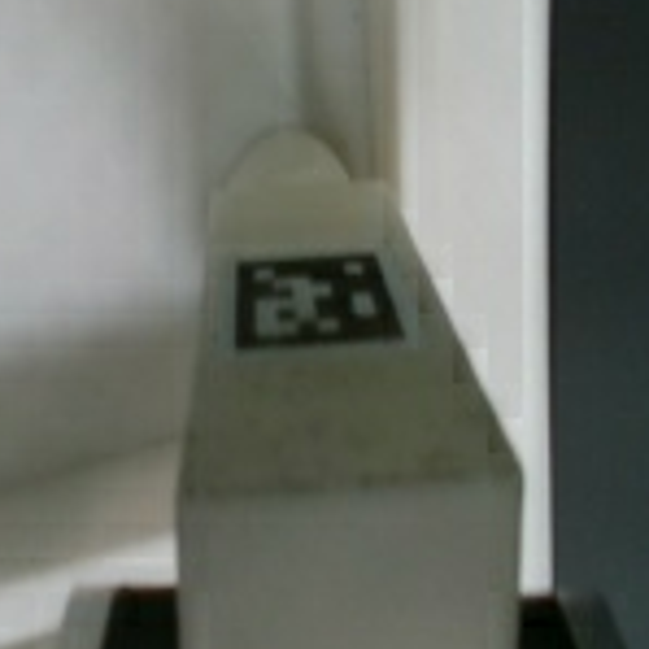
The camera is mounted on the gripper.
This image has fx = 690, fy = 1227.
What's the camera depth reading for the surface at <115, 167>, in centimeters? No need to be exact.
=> 14 cm
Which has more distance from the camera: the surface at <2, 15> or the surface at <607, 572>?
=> the surface at <607, 572>
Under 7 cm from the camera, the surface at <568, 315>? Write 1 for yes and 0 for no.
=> 0
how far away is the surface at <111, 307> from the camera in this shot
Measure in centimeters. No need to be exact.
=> 15 cm
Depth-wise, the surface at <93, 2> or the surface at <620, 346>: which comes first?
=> the surface at <93, 2>
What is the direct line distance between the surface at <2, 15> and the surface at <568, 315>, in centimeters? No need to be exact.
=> 13 cm
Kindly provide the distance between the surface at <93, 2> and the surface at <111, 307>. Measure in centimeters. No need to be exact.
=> 4 cm
